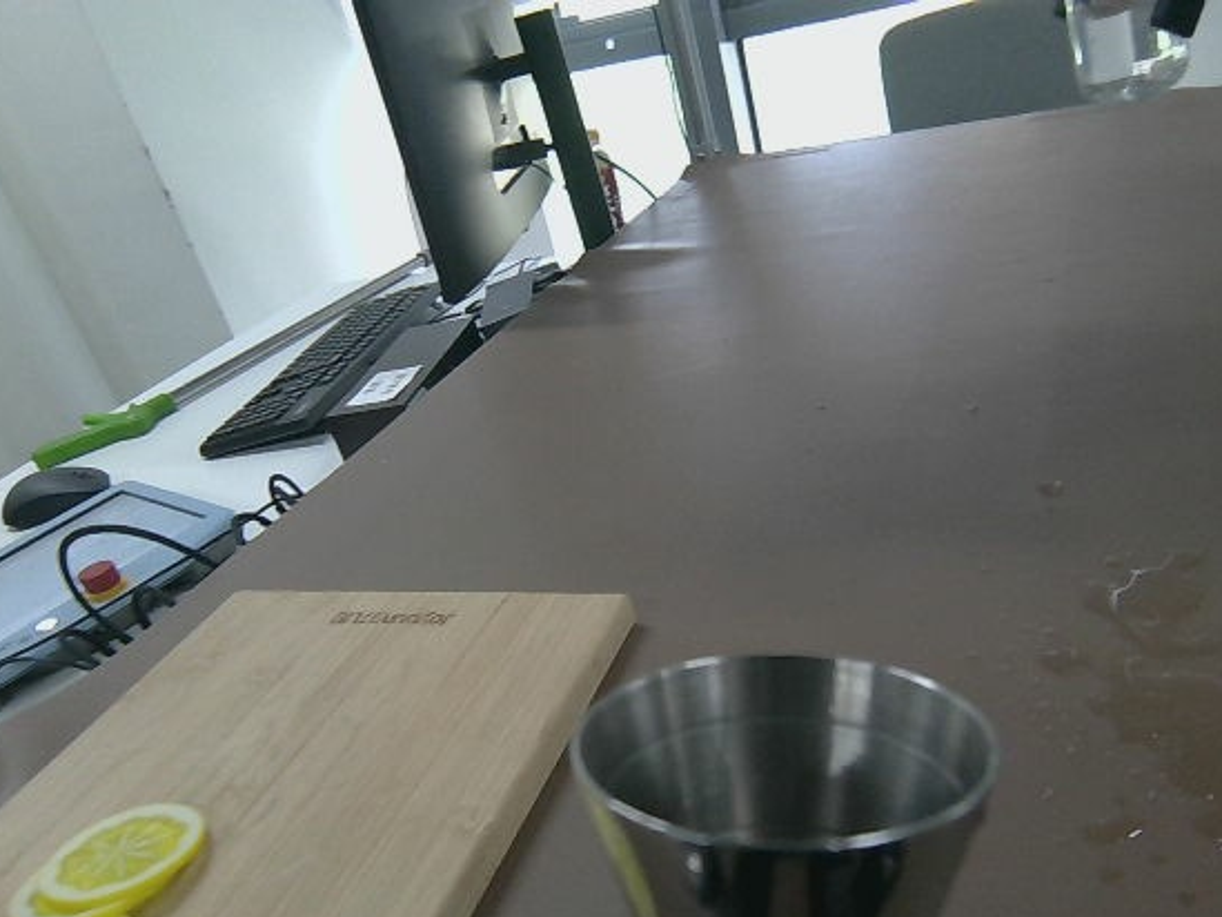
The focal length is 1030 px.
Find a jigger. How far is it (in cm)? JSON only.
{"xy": [789, 802], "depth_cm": 14.4}
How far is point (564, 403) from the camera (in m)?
0.755
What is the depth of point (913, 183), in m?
1.071
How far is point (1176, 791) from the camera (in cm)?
34.2
